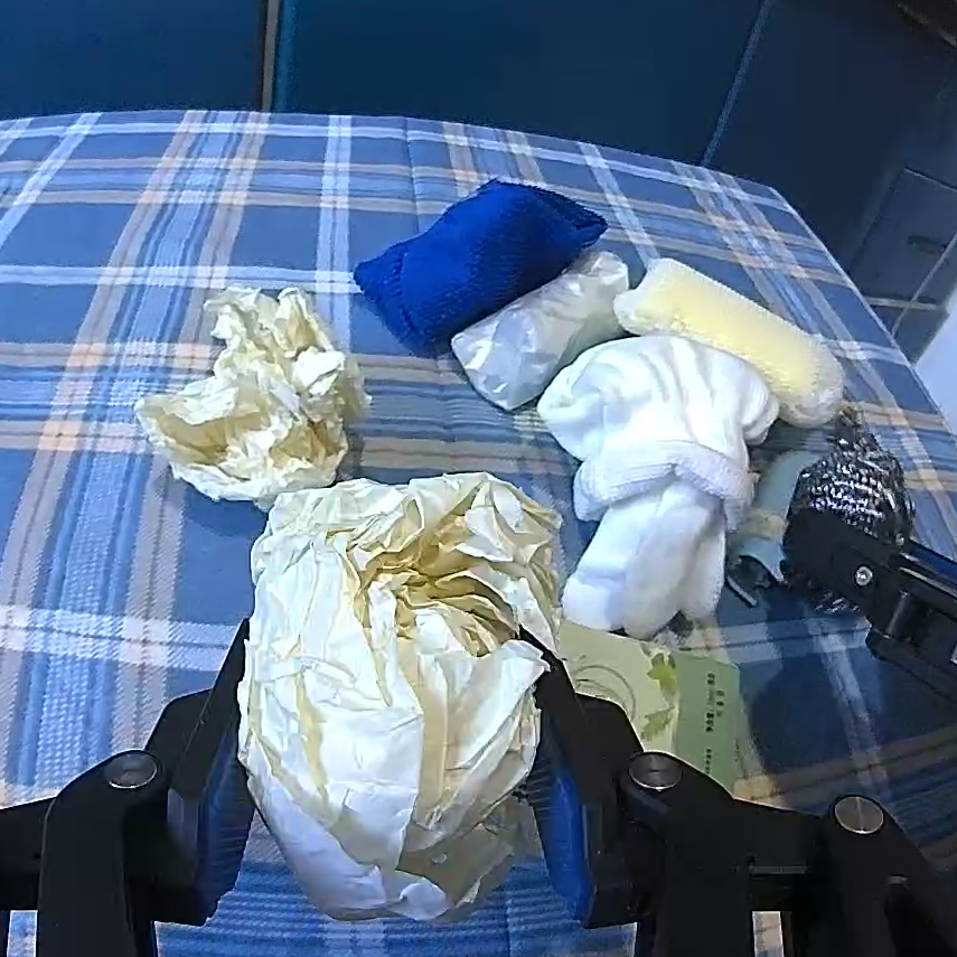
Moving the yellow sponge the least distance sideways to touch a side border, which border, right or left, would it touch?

right

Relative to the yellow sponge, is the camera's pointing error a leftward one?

yes

